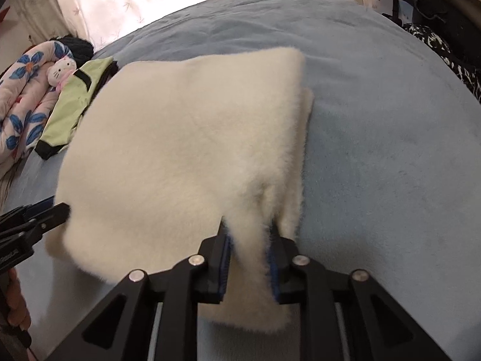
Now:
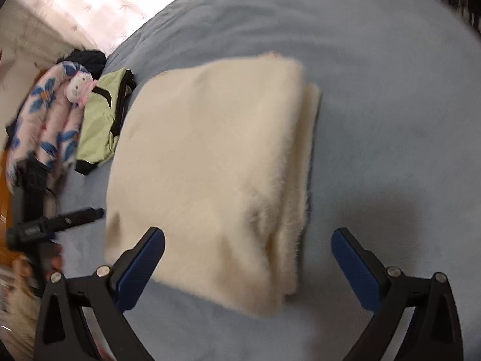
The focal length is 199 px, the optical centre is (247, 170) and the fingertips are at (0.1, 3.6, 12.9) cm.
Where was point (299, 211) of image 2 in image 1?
[296, 200]
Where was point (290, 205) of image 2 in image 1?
[293, 188]
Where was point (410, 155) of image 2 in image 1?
[401, 156]
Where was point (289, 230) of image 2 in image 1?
[291, 217]
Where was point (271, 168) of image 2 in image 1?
[281, 139]
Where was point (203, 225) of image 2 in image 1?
[182, 207]
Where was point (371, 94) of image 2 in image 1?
[362, 104]
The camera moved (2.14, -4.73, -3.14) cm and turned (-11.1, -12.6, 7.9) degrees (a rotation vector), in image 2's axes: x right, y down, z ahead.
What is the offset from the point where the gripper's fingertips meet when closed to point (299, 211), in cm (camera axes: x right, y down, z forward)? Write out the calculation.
In image 1: (296, 200)
Lens distortion: small
Without the rotation = (296, 200) rotated by (11.1, 12.6, -7.9) degrees = (347, 151)
Disparity in y = 151 - 211 = -60 px
Pixels from centre = 151 - 170 = -19 px
Depth = (focal length * move down - pixels from centre * move ahead) / disparity = (199 * (-4.73) - (-19) * (-3.14)) / (-60) = (-941.27 - 59.66) / (-60) = -1000.93 / (-60) = 16.7 cm
Right of the camera = (x - centre x) * depth / focal length = (299 - 247) * 16.7 / 199 = 4.4 cm
Down from the camera = (y - centre y) * depth / focal length = (211 - 170) * 16.7 / 199 = 3.4 cm
Offset = (right, down, depth) - fingertips = (4.4, 3.4, 16.7) - (0.1, 3.6, 12.9) = (4.3, -0.2, 3.8) cm
Would closing now pinch that exact spot? no
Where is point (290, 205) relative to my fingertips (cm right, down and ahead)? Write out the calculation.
In image 1: (293, 188)
Lens distortion: small
Without the rotation = (293, 188) rotated by (11.1, 12.6, -7.9) degrees = (342, 139)
Disparity in y = 139 - 205 = -66 px
Pixels from centre = 139 - 170 = -31 px
Depth = (focal length * move down - pixels from centre * move ahead) / disparity = (199 * (-4.73) - (-31) * (-3.14)) / (-66) = (-941.27 - 97.34) / (-66) = -1038.61 / (-66) = 15.7 cm
Right of the camera = (x - centre x) * depth / focal length = (290 - 247) * 15.7 / 199 = 3.4 cm
Down from the camera = (y - centre y) * depth / focal length = (205 - 170) * 15.7 / 199 = 2.8 cm
Offset = (right, down, depth) - fingertips = (3.4, 2.8, 15.7) - (0.1, 3.6, 12.9) = (3.3, -0.8, 2.8) cm
Would closing now pinch that exact spot? no
